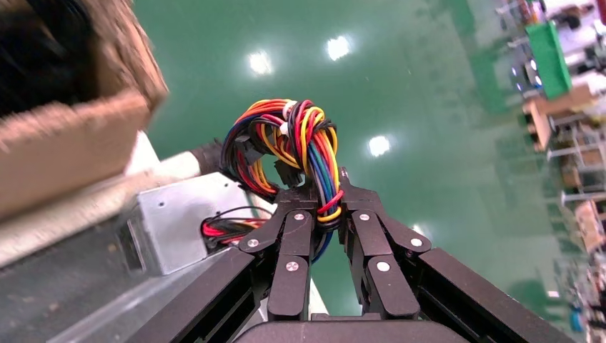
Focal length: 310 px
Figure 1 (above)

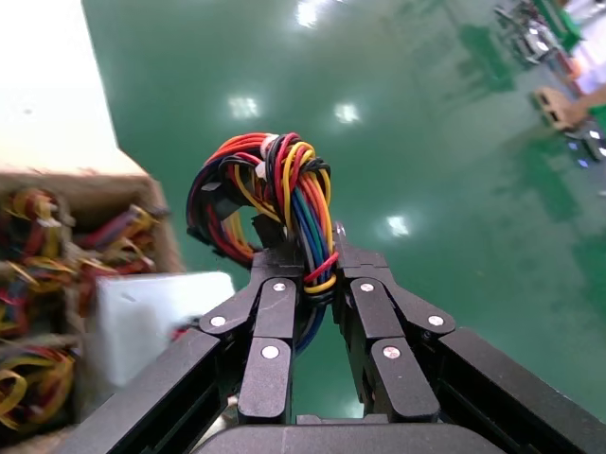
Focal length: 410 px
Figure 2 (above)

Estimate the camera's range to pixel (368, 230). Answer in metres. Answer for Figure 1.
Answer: Approx. 0.108 m.
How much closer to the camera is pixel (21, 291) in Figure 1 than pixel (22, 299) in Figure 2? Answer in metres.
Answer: 0.110 m.
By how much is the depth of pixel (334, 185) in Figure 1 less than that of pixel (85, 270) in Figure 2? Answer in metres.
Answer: 0.277 m.
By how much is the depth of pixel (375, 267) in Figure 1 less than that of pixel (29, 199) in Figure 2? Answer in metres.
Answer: 0.308 m.
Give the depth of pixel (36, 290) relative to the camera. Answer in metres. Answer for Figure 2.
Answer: Approx. 0.386 m.
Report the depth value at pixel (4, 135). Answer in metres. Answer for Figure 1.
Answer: Approx. 0.166 m.
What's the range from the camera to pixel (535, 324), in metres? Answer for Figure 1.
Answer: Approx. 0.070 m.
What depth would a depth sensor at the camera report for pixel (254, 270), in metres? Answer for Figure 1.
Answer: Approx. 0.097 m.
